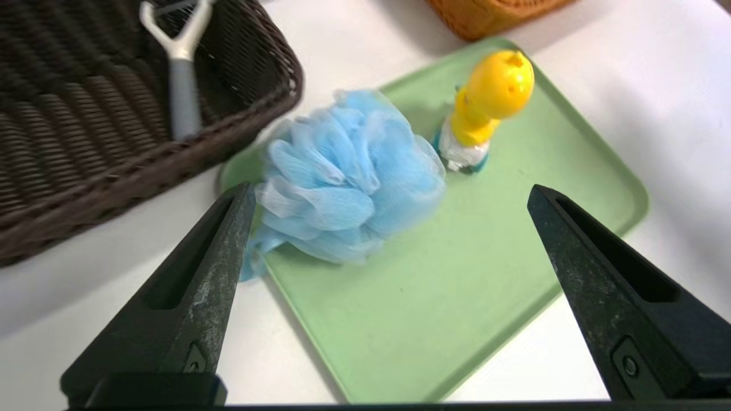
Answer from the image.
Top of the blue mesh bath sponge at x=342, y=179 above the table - 11.7 cm
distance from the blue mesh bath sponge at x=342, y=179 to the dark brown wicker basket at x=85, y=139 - 23.8 cm
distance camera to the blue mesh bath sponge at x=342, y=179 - 23.2 cm
